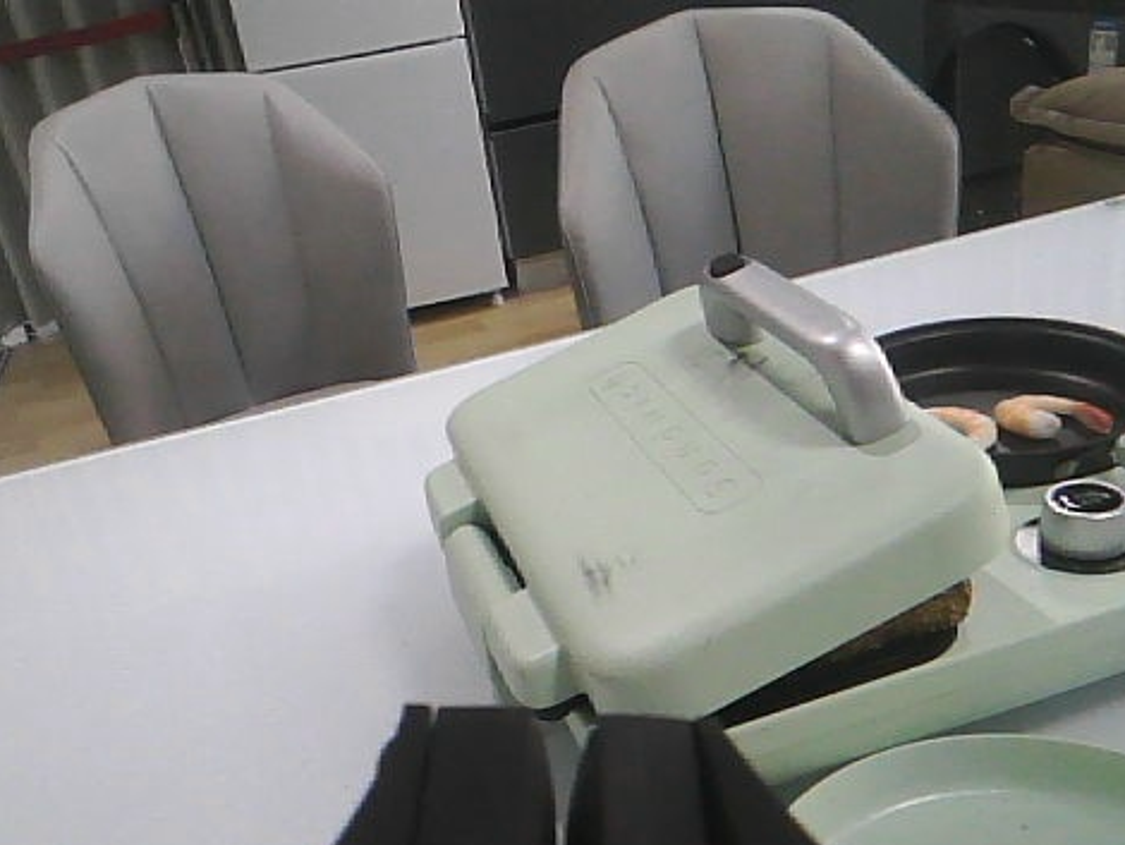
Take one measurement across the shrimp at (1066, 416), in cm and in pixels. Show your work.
True size ≈ 5.4 cm
Edges: (996, 416), (1111, 416)
Size in the image = 1111 − 996 = 115 px
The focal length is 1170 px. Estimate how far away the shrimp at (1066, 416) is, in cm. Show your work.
Distance from the camera = focal length × true size ÷ size in the image = 1170 × 5.4 ÷ 115 = 54.9 cm
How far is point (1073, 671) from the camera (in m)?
0.450
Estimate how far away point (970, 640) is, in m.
0.433
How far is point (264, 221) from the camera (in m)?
1.671
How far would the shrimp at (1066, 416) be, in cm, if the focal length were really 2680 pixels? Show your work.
Distance from the camera = focal length × true size ÷ size in the image = 2680 × 5.4 ÷ 115 = 125.8 cm
